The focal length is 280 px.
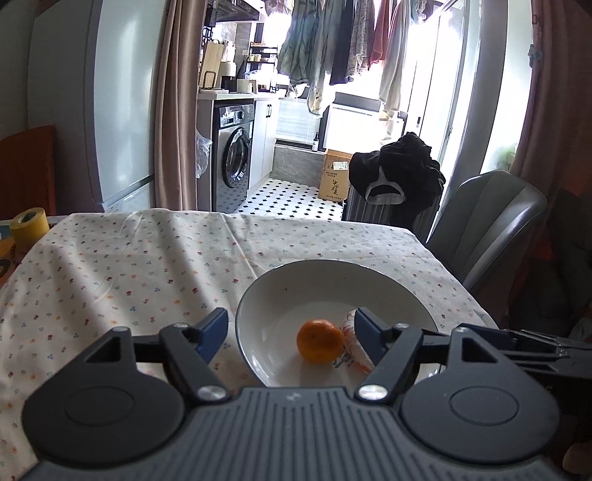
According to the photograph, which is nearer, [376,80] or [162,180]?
[162,180]

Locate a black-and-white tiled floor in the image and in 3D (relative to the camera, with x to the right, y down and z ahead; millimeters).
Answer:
(292,200), at (11, -397, 2335)

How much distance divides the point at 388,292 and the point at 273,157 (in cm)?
251.8

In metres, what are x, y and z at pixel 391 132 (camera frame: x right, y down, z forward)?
(0.745, -0.852, 1.828)

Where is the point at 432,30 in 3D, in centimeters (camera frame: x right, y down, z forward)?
(104.1, -159.8, 135.1)

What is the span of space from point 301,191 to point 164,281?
7.563 ft

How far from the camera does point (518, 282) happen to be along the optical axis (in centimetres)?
94.5

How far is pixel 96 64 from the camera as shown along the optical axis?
0.535 metres

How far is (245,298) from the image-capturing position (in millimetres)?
253

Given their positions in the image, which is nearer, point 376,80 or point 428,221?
point 428,221

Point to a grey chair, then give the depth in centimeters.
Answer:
(488, 229), 77.9 centimeters

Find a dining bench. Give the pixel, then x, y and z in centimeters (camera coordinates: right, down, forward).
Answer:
(148,266), at (-18.8, 2.6, 32.6)

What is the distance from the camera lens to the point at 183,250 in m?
0.350

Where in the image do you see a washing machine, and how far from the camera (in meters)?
(235, 159), 1.763 meters

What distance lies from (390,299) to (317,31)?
1.996 meters

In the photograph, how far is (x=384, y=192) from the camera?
44.13 inches

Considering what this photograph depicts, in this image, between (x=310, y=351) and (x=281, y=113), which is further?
(x=281, y=113)

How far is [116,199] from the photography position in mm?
848

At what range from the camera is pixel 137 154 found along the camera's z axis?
2.962 feet

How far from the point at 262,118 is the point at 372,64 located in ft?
3.219

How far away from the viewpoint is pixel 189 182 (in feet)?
4.007
